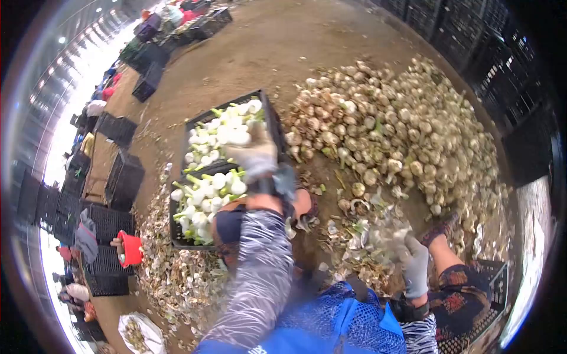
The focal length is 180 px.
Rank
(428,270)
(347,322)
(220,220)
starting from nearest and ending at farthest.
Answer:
(347,322)
(220,220)
(428,270)

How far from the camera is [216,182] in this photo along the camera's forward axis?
624 millimetres

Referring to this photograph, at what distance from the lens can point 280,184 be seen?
13.06 inches

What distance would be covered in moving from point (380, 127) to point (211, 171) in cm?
70.4

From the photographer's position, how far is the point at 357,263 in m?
0.577

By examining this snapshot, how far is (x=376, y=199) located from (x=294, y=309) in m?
0.533

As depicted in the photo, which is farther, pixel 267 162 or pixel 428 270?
pixel 428 270

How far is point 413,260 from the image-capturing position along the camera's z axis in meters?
0.264

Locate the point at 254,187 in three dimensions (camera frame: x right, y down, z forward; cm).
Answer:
(-6.2, 2.1, 34.5)

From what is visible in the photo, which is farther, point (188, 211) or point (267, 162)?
point (188, 211)

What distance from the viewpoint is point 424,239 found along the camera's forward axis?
1.723 ft

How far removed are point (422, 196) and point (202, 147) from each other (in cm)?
95.1

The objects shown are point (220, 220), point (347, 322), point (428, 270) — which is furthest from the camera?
point (428, 270)

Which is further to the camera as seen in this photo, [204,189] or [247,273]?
[204,189]

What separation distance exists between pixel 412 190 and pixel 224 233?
0.704 meters

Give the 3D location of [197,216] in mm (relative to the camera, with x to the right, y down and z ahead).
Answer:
(-316, 139, 576)

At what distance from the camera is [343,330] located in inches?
8.01

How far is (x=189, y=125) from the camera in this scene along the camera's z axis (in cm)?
80.5

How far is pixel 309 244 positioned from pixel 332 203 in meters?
0.190

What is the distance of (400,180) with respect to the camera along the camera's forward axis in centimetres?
67.8

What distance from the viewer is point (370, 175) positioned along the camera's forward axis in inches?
26.11

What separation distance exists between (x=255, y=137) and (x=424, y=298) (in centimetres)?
54.9

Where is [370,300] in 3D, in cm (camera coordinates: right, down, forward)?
(19.5, 29.0, 32.0)
